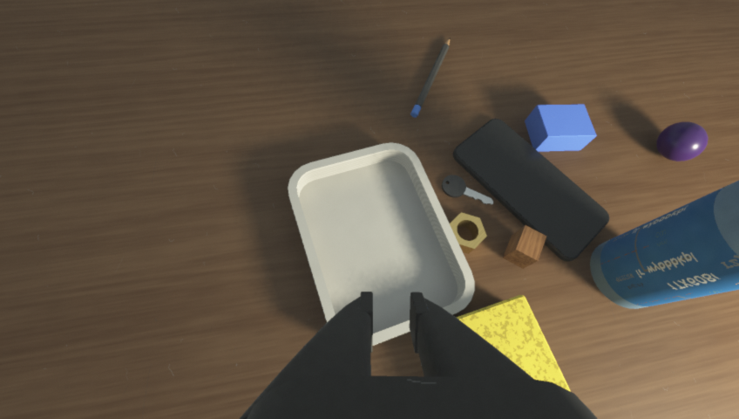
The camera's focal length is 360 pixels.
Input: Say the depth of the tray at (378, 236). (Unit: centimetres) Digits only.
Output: 34.2
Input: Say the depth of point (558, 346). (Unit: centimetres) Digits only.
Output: 31.9
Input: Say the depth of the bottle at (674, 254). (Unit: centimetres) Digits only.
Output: 26.4
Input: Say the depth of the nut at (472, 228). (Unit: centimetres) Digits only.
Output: 34.9
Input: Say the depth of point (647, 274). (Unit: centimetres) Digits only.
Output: 28.9
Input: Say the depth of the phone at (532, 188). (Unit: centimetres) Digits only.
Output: 37.2
